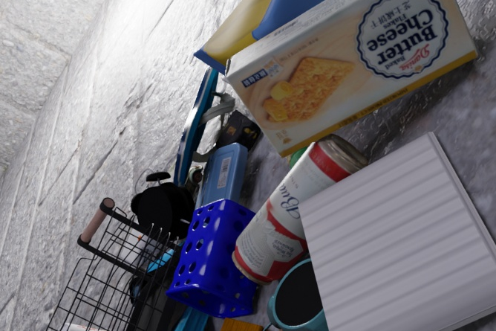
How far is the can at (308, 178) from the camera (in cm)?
71.6
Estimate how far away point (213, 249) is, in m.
0.764
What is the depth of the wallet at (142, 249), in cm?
113.6
